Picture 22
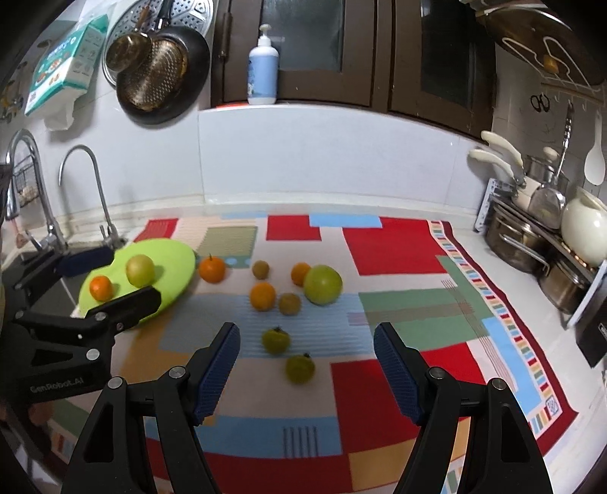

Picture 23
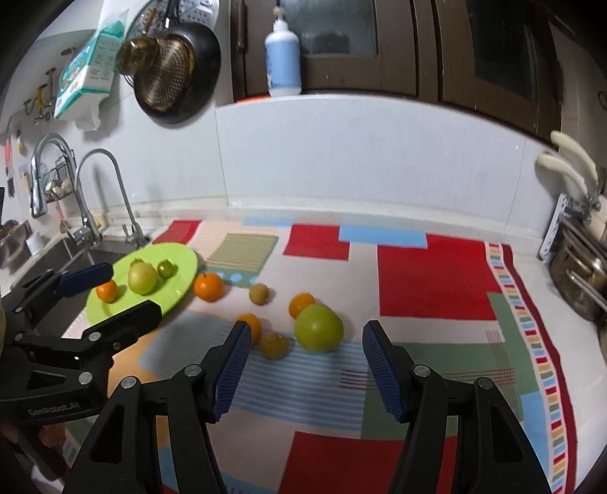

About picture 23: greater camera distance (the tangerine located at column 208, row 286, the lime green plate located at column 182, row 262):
lime green plate
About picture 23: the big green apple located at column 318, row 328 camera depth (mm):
209
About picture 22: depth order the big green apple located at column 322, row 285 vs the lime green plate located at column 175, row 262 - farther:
lime green plate
